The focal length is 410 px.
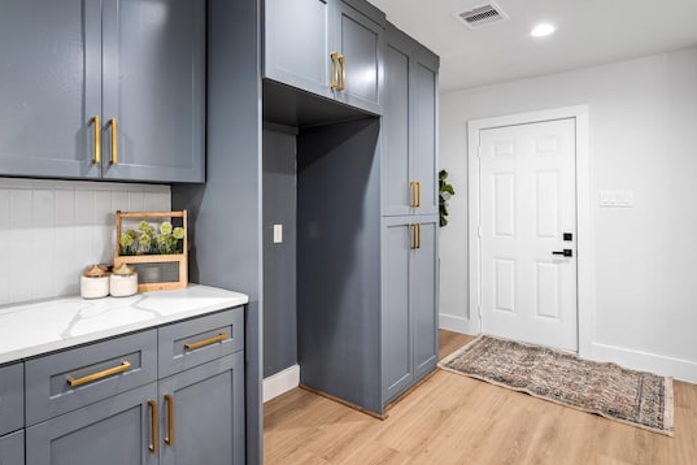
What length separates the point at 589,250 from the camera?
3.55 metres

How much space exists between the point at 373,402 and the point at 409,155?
159 cm

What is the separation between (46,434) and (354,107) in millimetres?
1882

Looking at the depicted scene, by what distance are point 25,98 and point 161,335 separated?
955 millimetres

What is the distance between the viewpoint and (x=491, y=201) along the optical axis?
402cm

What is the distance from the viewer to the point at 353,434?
7.82 feet

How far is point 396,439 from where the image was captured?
7.73ft

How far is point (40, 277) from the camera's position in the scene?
5.53 feet

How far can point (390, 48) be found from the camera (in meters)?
2.59

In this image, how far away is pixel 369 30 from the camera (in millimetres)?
2322

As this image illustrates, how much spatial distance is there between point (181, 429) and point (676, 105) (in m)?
3.88

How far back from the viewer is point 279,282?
2789 mm

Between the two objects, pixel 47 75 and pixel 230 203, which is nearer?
pixel 47 75

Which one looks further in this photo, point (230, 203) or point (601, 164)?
point (601, 164)

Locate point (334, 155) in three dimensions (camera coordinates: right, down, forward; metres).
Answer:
(-0.10, -0.50, 2.65)

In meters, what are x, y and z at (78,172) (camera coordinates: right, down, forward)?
(-1.03, -0.23, 1.50)

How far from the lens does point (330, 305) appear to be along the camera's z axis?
2.75m

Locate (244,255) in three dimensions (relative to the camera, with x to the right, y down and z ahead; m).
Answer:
(-0.46, 0.10, 1.81)

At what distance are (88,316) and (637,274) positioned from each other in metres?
3.74

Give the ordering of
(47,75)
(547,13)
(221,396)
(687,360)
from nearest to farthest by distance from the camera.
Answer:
(47,75)
(221,396)
(547,13)
(687,360)

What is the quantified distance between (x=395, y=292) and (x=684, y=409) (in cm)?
198

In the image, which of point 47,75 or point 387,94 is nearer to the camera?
point 47,75

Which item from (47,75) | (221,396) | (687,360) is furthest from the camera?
(687,360)
